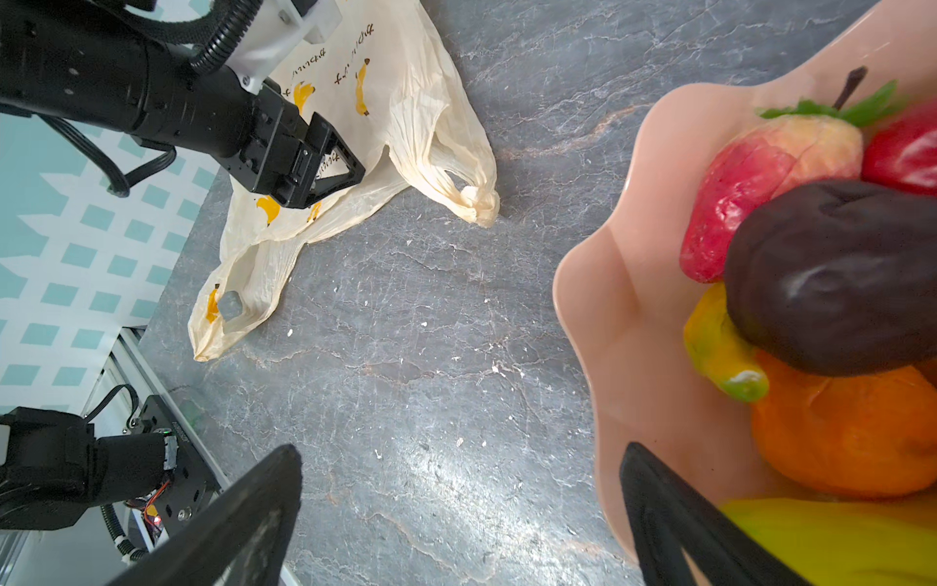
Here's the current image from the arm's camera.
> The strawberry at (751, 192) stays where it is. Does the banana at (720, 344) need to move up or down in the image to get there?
up
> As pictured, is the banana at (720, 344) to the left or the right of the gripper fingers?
right
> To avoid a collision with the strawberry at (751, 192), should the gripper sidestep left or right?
left
